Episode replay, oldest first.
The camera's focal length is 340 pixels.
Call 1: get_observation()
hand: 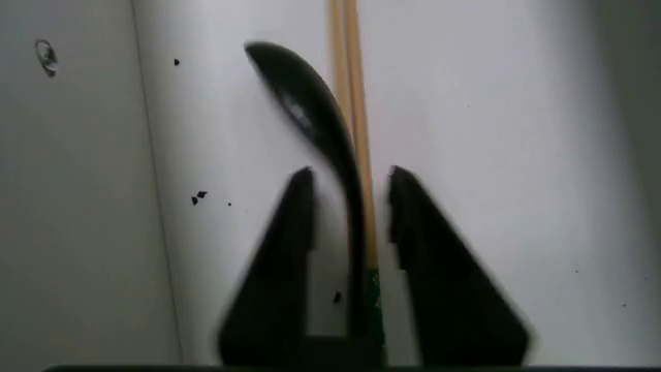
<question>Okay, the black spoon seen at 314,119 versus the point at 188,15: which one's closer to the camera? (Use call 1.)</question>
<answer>the black spoon seen at 314,119</answer>
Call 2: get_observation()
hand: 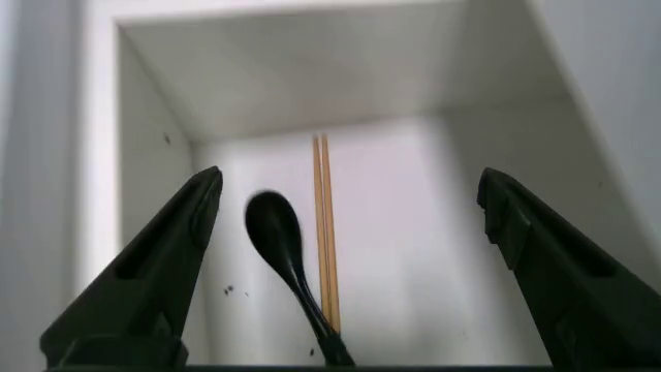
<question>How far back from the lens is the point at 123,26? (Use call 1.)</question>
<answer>15.7 cm</answer>
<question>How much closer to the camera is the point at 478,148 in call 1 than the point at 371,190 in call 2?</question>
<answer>12.9 cm</answer>
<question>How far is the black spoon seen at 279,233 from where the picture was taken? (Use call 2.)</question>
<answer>26.8 cm</answer>
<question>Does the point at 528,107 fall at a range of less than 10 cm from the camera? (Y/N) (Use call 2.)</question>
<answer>N</answer>
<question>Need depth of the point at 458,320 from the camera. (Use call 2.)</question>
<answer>26.8 cm</answer>
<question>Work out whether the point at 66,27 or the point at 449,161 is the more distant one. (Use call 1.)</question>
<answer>the point at 449,161</answer>
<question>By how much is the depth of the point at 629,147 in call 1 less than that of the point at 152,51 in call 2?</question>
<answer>2.8 cm</answer>
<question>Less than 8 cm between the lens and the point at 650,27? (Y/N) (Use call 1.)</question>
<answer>N</answer>
